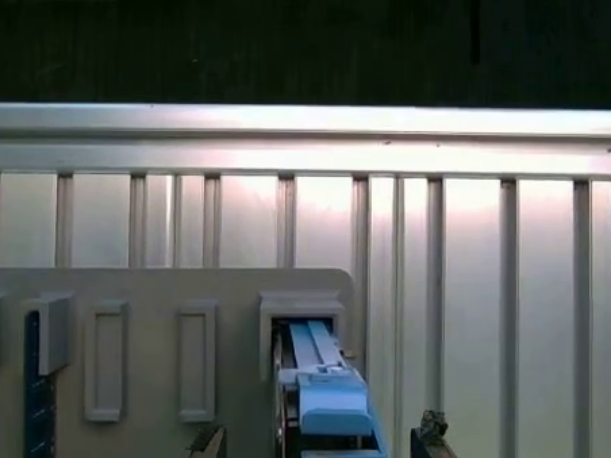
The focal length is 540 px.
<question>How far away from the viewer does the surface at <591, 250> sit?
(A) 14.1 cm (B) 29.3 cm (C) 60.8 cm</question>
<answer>B</answer>
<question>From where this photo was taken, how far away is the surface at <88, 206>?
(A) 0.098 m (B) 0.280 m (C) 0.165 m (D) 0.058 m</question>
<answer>B</answer>
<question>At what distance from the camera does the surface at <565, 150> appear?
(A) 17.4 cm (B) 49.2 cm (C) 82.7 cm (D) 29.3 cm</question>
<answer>D</answer>
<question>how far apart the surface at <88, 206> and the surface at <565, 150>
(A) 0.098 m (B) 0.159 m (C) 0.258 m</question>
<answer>C</answer>
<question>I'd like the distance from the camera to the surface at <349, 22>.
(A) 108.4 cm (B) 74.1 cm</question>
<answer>A</answer>
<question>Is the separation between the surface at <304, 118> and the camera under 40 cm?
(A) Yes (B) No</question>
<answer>A</answer>
